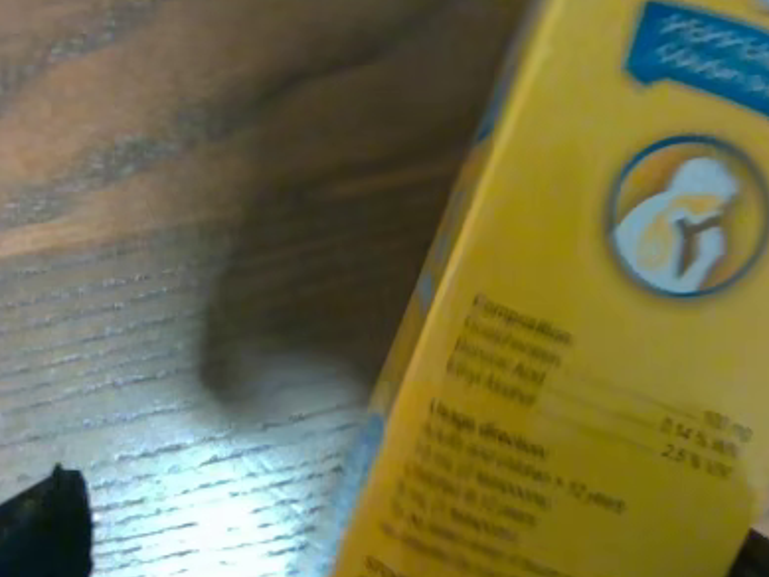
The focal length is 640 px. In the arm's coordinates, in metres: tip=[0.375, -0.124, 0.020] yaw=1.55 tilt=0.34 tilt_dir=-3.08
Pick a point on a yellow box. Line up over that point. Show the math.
Yellow box: at (738, 83)
Going straight down, the gripper lands at: (366, 456)
Offset right in the picture ~ 0.040 m
Offset up in the picture ~ 0.059 m
Picture right, in the arm's axes = (cos(yaw), sin(yaw)) = (cos(1.55), sin(1.55)) = (0.021, 1.000)
Picture up, in the arm's axes = (-sin(yaw), cos(yaw)) = (-1.000, 0.021)
Move = offset right * picture right + offset up * picture up = 0.040 * (0.021, 1.000) + 0.059 * (-1.000, 0.021) = (-0.058, 0.041) m
New position = tip + move = (0.375, -0.124) + (-0.058, 0.041) = (0.317, -0.083) m
Distance to move = sqrt((-0.058)**2 + 0.041**2) = 0.071 m
Lined up already (within 0.02 m)? 0.071 >= 0.02, so no
